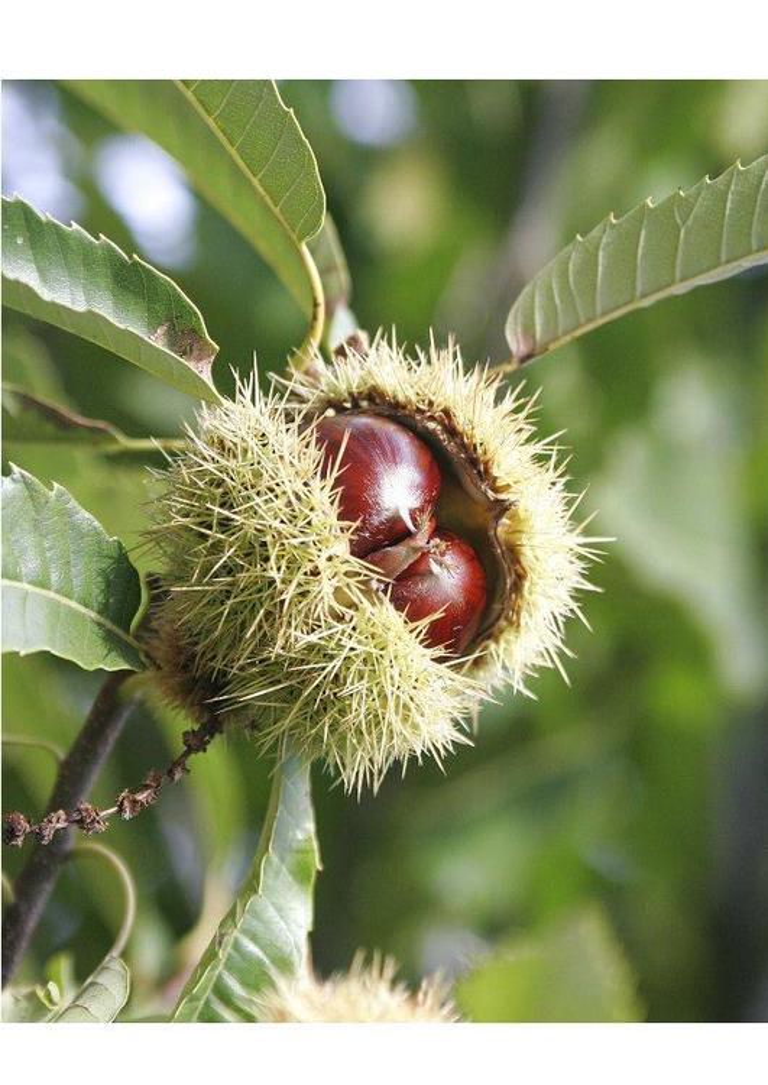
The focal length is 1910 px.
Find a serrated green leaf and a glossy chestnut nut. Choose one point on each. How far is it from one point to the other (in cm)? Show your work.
Serrated green leaf: at (263, 913), depth ≈ 33.7 cm
Glossy chestnut nut: at (379, 478), depth ≈ 32.0 cm
Difference in the image plane ≈ 7.9 cm
Depth difference = 33.7 − 32.0 = 1.7 cm
Straight-line distance = √(difference in the image plane² + depth difference²) = √(7.9² + 1.7²) = 8.1 cm
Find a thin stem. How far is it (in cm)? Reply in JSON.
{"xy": [316, 318], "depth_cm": 34.8}
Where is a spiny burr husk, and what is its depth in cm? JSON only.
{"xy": [318, 599], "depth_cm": 30.7}
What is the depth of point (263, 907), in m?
0.337
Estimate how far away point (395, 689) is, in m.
0.311
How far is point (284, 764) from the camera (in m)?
0.342
